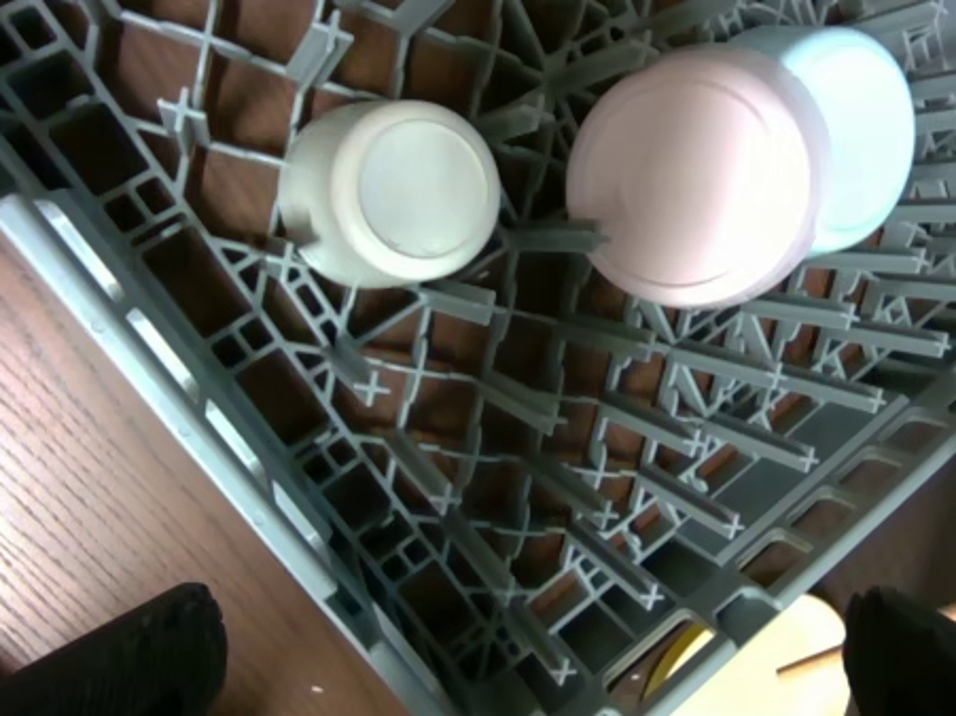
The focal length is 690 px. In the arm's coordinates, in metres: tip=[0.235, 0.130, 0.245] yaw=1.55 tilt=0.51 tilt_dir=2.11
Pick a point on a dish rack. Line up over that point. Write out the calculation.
Dish rack: at (554, 469)
Where the gripper would land: (293, 360)
Offset right in the picture ≈ 0.126 m
Offset up in the picture ≈ -0.063 m
Picture right, in the arm's axes = (cos(yaw), sin(yaw)) = (cos(1.55), sin(1.55)) = (0.021, 1.000)
Picture up, in the arm's axes = (-sin(yaw), cos(yaw)) = (-1.000, 0.021)
Move = offset right × picture right + offset up × picture up = 0.126 × (0.021, 1.000) + (-0.063) × (-1.000, 0.021) = (0.066, 0.125) m
Target = tip + move = (0.235, 0.130) + (0.066, 0.125) = (0.301, 0.255) m
Distance to move = √(0.066² + 0.125²) = 0.141 m
Lined up already (within 0.02 m)? 0.141 ≥ 0.02, so no
